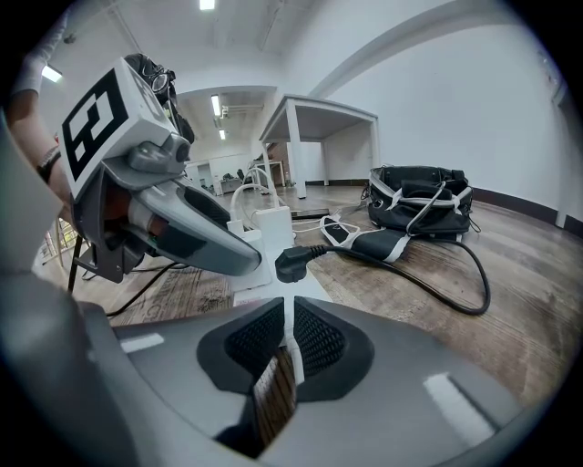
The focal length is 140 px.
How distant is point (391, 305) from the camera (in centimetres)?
12.1

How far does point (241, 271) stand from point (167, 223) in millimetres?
64

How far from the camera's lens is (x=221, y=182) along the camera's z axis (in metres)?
5.582

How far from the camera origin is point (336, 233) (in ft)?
0.910

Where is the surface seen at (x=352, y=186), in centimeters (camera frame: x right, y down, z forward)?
(76.2, -55.1, 156.7)

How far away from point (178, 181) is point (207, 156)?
694.4 cm

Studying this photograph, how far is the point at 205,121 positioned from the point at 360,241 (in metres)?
7.259

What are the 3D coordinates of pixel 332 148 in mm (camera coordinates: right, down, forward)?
(620, -1207, 1774)

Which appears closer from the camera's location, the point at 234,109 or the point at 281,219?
the point at 281,219

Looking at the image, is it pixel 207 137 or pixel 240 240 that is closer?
pixel 240 240

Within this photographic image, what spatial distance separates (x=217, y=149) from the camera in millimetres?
5125

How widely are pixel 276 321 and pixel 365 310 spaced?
0.098m

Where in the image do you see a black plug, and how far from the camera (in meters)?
(293, 263), 0.146 meters

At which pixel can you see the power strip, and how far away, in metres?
(306,290), 0.136 metres

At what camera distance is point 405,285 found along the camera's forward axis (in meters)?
0.140

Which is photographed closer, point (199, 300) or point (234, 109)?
point (199, 300)

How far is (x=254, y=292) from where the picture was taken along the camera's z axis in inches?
5.45

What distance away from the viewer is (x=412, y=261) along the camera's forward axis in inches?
6.98

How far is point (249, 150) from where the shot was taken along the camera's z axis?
5606mm
